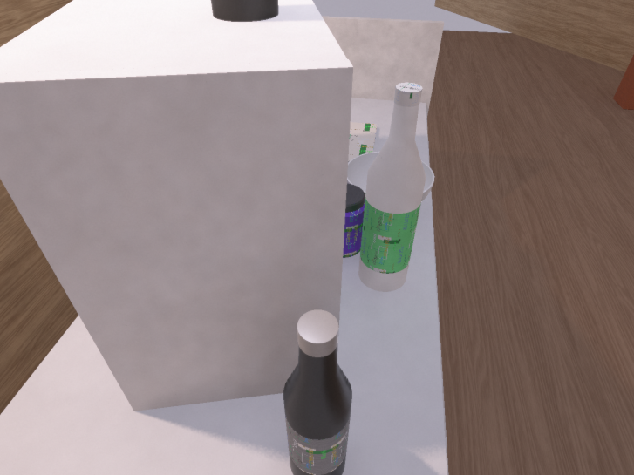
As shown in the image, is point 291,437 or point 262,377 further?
point 262,377

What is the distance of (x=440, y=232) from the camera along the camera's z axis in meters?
1.845

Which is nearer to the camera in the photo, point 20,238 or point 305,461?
point 305,461

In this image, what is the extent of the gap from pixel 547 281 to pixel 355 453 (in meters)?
1.446

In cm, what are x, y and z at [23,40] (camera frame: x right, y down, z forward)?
(-22.3, -14.9, 31.3)

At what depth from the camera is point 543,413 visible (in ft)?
3.968

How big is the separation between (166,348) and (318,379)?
0.188m

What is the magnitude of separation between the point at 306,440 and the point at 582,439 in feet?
3.801

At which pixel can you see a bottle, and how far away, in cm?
(317, 404), 32.9 cm

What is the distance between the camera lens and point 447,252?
5.720 ft

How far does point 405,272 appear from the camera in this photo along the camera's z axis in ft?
2.065

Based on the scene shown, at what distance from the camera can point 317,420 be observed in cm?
33.5

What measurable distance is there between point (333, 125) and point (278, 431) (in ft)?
1.164

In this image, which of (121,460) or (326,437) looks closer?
(326,437)

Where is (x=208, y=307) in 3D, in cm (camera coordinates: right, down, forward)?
(-10.2, 6.6, 39.2)

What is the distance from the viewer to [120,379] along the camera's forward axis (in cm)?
44.7

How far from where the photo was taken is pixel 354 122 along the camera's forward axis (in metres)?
1.058

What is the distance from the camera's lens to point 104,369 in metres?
0.533
